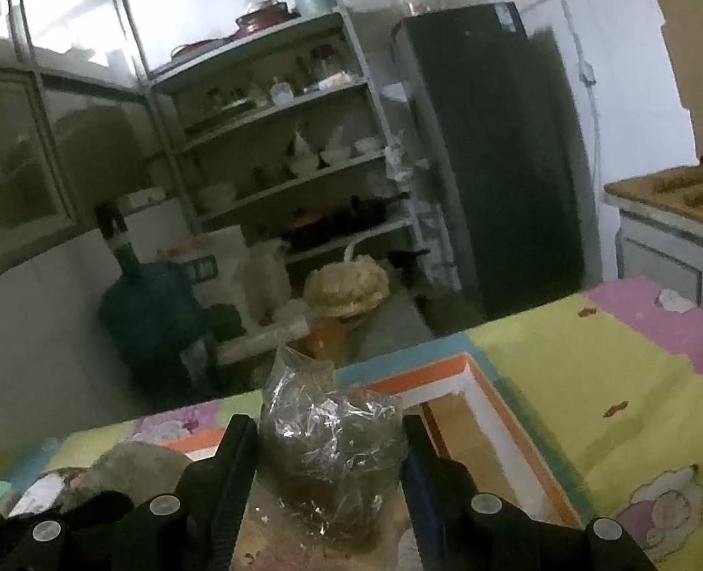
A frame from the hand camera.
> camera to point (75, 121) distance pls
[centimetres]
120 cm
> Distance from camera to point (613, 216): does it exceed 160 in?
nope
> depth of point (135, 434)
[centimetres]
38 cm
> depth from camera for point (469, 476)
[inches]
3 in
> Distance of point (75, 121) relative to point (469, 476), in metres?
1.68 m
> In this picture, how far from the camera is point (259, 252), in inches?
55 in
